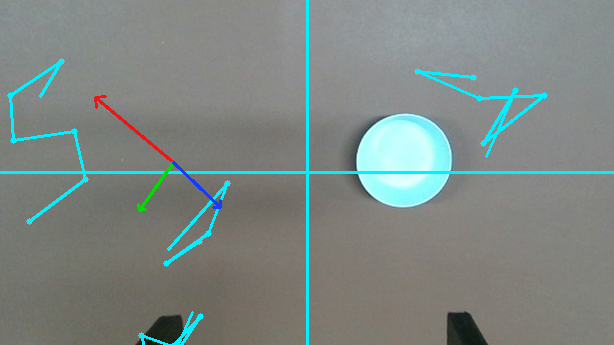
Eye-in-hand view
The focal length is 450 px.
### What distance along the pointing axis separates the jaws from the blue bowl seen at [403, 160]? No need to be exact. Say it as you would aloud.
forty-three centimetres

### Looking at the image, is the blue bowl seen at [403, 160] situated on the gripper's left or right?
right

